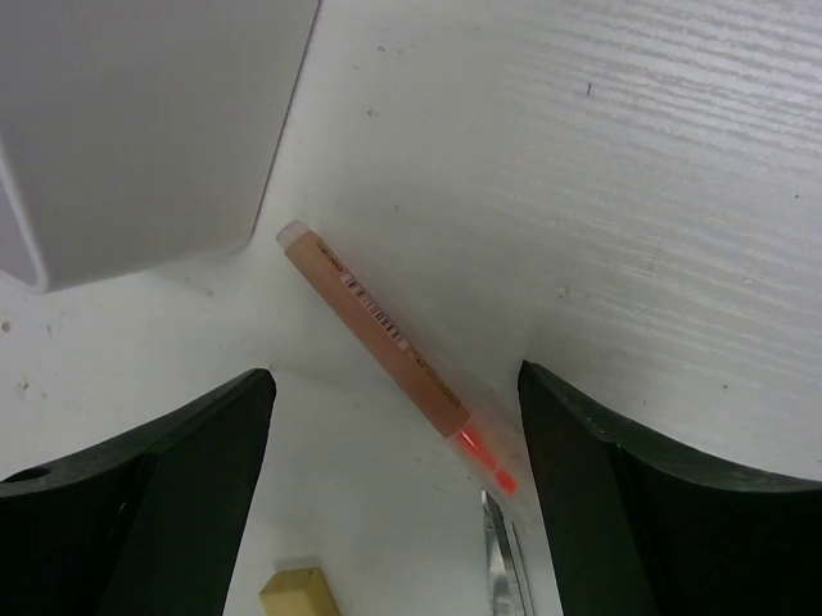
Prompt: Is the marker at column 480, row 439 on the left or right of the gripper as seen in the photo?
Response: Right!

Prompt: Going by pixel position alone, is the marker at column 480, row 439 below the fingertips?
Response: Yes

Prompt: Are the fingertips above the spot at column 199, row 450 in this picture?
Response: Yes

